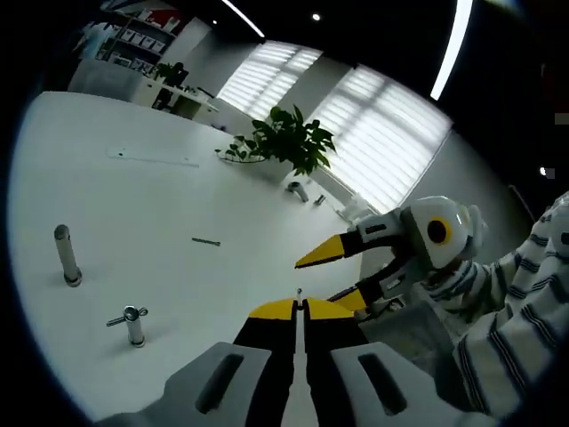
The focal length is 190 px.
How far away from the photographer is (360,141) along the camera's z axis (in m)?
2.27

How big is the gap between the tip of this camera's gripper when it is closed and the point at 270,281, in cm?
21.2

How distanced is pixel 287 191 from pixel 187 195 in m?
0.59

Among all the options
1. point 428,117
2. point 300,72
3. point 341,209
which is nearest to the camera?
point 341,209

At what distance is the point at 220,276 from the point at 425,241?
0.873ft

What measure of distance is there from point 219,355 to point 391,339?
1.062 ft

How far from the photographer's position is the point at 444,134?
178.9 centimetres

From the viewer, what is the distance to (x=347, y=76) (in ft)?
7.27

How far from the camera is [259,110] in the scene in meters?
2.90

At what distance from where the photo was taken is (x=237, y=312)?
0.715 feet

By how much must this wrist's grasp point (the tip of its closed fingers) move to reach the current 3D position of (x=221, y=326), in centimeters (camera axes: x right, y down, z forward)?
(-9.4, 7.1, 7.0)

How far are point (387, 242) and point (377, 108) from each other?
2673mm

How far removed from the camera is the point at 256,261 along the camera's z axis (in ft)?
1.10

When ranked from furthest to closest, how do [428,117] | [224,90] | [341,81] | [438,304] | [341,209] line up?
[224,90] > [341,81] > [428,117] > [341,209] > [438,304]

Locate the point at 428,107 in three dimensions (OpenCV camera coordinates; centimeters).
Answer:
(186.0, -155.5, 182.3)

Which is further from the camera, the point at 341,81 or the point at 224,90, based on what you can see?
the point at 224,90

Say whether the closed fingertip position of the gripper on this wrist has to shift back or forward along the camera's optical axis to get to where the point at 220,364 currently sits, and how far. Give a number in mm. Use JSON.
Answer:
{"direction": "back", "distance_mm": 70}

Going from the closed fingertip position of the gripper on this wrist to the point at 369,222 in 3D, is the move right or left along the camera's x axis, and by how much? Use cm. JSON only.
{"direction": "right", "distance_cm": 7.4}

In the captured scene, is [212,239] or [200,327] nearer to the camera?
[200,327]

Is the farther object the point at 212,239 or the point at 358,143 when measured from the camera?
the point at 358,143

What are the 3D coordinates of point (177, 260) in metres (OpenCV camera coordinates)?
(-0.165, 0.059, 0.218)

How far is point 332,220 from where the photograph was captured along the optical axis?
1.01 meters

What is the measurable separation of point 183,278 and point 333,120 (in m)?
2.70

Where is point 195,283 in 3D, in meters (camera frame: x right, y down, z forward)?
(-0.134, 0.086, 0.210)

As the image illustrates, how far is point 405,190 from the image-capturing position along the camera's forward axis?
210.3cm

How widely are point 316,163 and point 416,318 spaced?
0.86m

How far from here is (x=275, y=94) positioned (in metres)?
2.77
